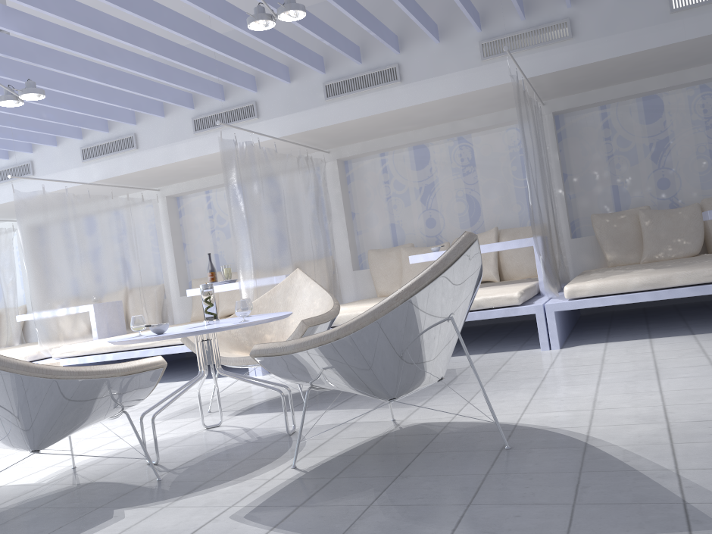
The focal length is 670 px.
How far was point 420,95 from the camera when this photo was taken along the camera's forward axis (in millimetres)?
5618

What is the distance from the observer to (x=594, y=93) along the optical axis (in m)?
6.03

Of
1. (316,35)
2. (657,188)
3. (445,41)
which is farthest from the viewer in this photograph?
(657,188)

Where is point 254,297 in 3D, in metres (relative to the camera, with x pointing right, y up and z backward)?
(-0.79, -0.24, -5.24)

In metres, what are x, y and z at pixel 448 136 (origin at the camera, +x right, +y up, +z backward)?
(0.91, 1.29, -6.65)

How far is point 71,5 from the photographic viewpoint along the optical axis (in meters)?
4.17

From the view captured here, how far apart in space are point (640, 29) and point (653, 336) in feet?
7.65

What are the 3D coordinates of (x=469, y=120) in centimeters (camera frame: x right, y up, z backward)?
(110, 142, -647)

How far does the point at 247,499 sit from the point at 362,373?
55 cm

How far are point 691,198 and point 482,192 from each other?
1886 millimetres

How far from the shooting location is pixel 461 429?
265 centimetres

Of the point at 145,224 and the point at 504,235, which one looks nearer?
the point at 504,235

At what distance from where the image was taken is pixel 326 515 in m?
1.91

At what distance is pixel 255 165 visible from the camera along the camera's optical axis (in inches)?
217

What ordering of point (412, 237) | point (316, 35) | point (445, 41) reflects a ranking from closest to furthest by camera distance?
point (316, 35) → point (445, 41) → point (412, 237)

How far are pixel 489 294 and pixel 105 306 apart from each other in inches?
163

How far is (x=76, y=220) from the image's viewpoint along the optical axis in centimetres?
664

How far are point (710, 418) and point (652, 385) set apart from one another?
628 mm

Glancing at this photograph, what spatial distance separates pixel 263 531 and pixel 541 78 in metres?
4.49

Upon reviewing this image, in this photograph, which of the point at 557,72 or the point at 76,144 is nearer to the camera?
the point at 557,72

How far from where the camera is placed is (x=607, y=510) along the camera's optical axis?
165 cm

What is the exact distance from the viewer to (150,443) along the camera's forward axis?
326 centimetres

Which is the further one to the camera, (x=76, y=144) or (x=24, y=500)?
(x=76, y=144)
